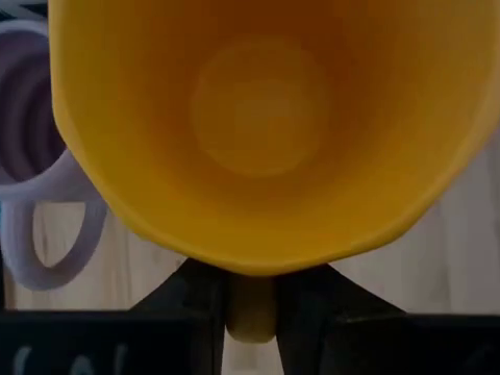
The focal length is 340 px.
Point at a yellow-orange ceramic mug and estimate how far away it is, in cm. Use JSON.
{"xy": [274, 121], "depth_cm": 13.2}
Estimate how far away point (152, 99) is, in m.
0.103
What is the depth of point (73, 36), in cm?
7.1
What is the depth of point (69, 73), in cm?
7.1
